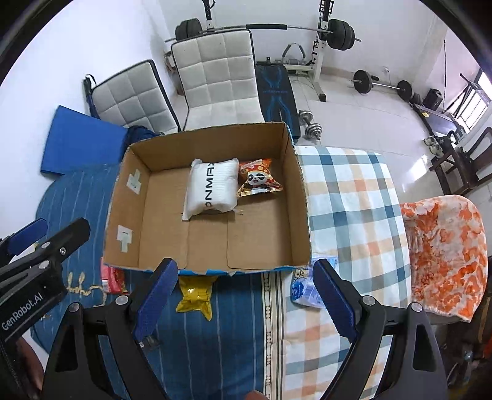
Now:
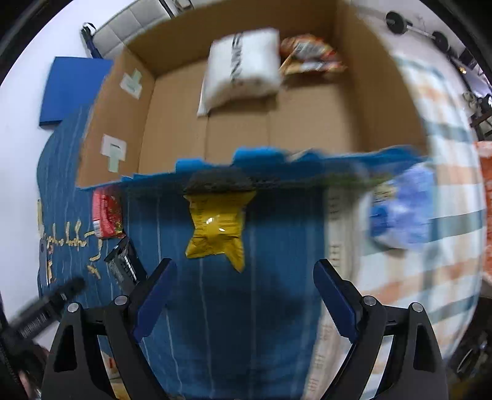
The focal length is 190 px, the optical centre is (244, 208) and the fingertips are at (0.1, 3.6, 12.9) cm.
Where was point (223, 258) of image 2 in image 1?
[199, 313]
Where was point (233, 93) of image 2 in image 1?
[206, 209]
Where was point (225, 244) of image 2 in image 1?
[200, 304]
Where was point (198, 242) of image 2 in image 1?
[184, 303]
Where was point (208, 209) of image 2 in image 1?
[191, 284]
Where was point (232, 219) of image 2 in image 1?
[205, 291]
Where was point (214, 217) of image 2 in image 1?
[194, 289]
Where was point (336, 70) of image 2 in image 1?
[275, 192]
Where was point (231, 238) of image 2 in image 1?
[204, 302]
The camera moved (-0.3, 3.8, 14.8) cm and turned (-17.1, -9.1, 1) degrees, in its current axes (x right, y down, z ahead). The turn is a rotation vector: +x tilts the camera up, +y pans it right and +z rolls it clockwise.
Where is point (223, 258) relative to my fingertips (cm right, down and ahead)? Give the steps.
In image 1: (199, 313)
Lens distortion: too large to triangulate
Depth ≈ 22.2 cm
Right of the camera ≈ -2.6 cm
Down from the camera ≈ 6.0 cm
Offset = (right, down, depth) - fingertips = (-2.6, 6.0, 22.2) - (0.1, 3.6, 12.9) = (-2.7, 2.4, 9.3) cm
If I closed now, would that point be between the fingertips? no
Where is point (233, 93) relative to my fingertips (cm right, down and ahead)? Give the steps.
In image 1: (206, 209)
Lens distortion: too large to triangulate
Depth ≈ 19.9 cm
Right of the camera ≈ -1.3 cm
Down from the camera ≈ -13.9 cm
Offset = (right, down, depth) - fingertips = (-1.3, -13.9, 19.9) - (0.1, 3.6, 12.9) = (-1.4, -17.5, 7.0) cm
If I closed now, would that point be between the fingertips? no
